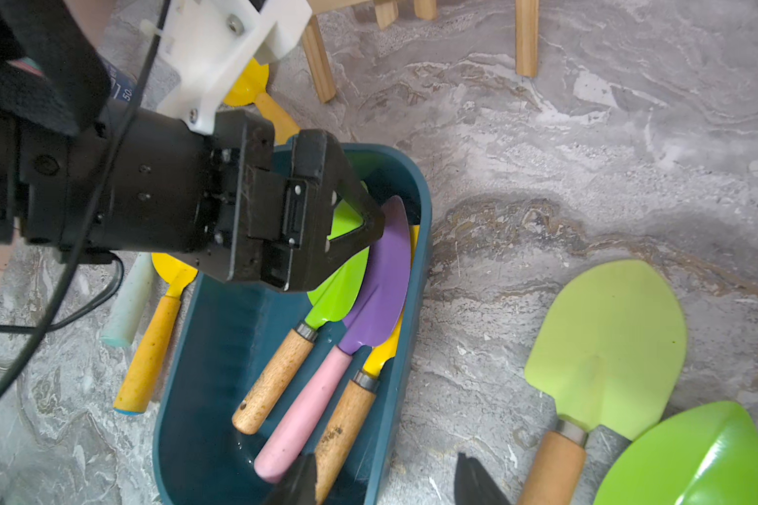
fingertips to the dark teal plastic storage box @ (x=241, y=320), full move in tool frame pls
left 124 millimeters, down 59 millimeters, forward 171 millimeters
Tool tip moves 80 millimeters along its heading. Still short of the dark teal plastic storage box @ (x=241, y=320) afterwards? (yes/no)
yes
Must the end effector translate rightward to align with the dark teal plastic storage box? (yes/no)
no
